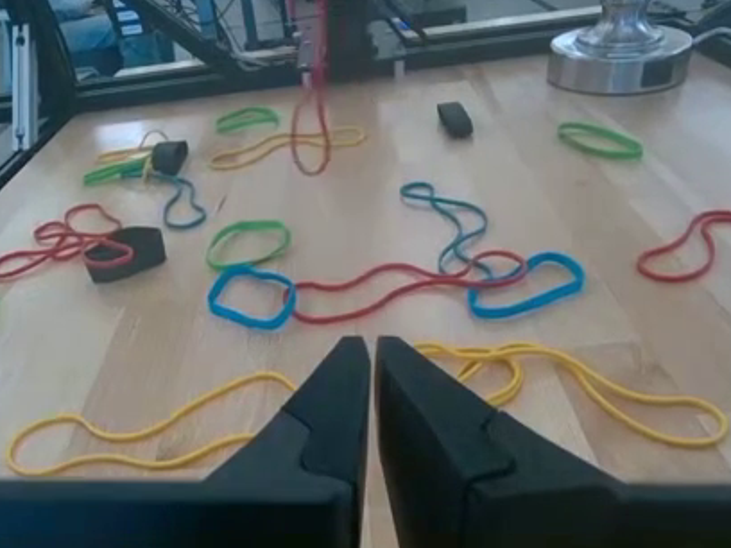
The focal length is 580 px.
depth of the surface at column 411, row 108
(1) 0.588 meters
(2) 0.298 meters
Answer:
1
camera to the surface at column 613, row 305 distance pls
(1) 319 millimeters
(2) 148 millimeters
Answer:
1
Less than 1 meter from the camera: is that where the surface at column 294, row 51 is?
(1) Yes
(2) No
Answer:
1
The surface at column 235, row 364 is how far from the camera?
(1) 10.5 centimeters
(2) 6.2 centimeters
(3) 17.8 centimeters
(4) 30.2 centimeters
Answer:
4
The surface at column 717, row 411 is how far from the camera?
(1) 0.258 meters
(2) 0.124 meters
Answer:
1
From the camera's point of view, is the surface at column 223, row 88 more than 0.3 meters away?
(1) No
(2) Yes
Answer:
2
